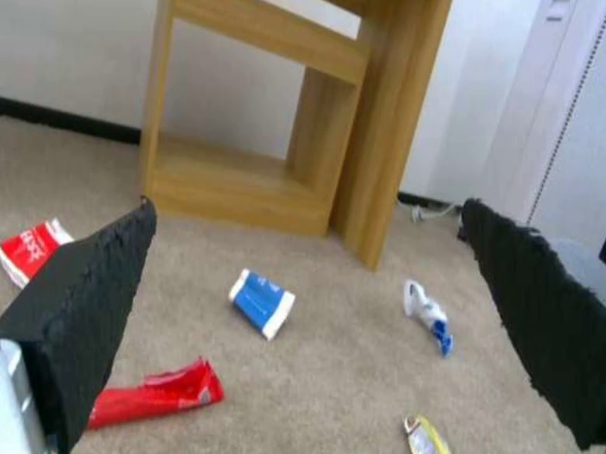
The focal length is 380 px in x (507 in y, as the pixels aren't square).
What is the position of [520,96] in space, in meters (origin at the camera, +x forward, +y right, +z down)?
(1.539, 0.858, -0.390)

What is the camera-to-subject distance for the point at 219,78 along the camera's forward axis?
4.709ft

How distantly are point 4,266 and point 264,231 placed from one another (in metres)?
0.641

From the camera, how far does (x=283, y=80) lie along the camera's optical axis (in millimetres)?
1542

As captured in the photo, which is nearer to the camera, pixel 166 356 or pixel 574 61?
pixel 166 356

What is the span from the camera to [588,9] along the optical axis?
135.6cm

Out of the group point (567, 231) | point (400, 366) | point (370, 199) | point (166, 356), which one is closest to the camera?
point (166, 356)

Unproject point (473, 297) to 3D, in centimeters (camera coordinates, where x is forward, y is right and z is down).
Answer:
(126.5, 55.0, 16.8)

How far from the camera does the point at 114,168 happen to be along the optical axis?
1146 mm

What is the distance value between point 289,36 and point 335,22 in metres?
0.650

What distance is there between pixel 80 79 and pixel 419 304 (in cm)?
120.8

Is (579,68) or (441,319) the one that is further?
(579,68)

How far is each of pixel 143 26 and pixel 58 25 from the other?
10.37 inches

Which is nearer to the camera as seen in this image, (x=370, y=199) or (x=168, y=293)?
(x=168, y=293)

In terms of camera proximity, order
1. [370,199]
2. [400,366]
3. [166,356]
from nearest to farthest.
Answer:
[166,356] → [400,366] → [370,199]

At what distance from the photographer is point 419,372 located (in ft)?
2.661

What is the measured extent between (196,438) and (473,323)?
848mm

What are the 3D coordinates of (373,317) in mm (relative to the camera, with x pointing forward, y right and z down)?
(937, 171, 162)

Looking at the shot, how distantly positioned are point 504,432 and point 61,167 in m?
1.176

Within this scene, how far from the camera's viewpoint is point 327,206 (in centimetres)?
122.1

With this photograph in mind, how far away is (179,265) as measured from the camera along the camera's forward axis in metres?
0.838

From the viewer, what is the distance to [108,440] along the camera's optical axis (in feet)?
1.533

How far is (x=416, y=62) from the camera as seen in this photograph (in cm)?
103.6
